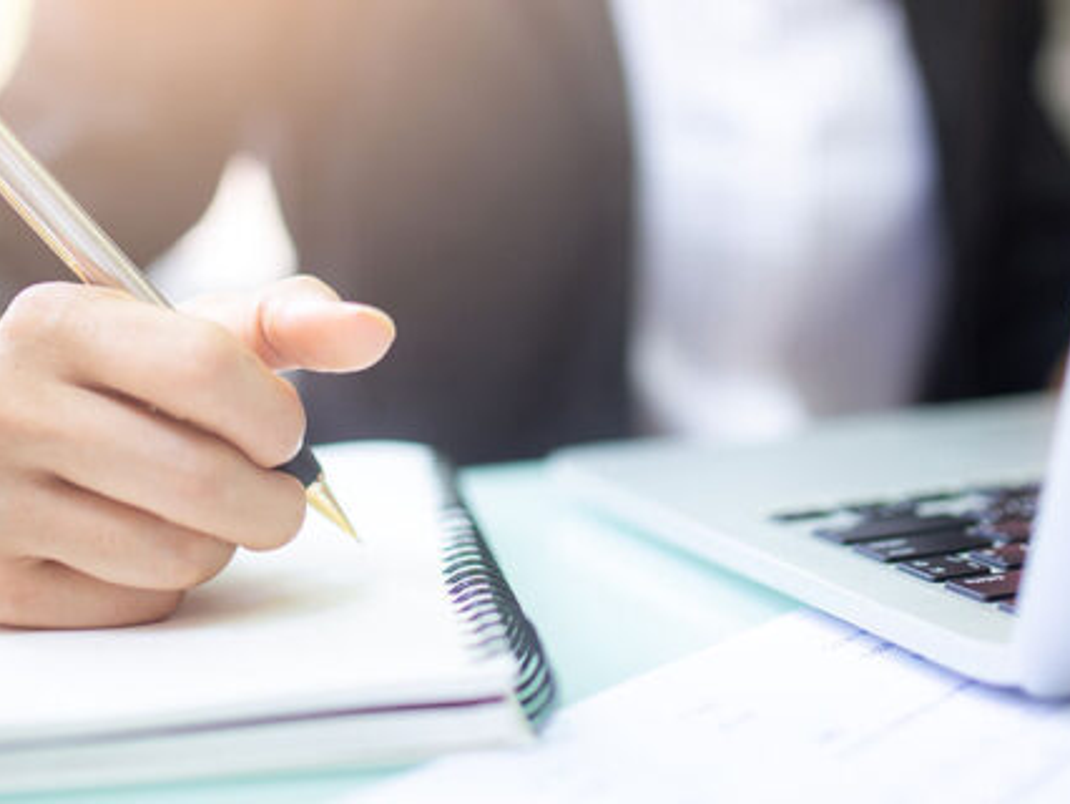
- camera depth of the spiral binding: 32.8 cm
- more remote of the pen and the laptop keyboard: the laptop keyboard
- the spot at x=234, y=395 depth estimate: 31.3 cm
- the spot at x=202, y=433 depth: 32.3 cm
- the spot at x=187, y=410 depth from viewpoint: 31.4 cm
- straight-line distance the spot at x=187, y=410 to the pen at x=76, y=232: 6.2 cm
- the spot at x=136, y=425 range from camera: 31.6 cm
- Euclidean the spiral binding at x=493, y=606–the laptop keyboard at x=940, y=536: 13.9 cm
